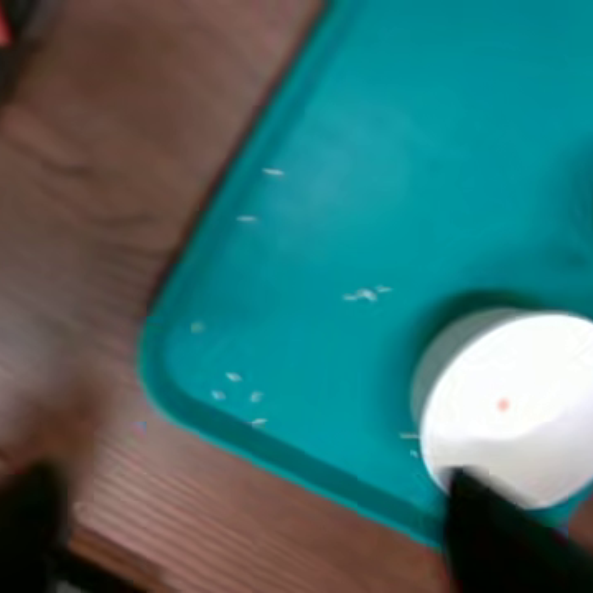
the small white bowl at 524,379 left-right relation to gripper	right
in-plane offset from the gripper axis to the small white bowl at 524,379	right by 166 mm and down by 116 mm
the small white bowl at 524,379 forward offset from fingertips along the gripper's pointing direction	200 mm
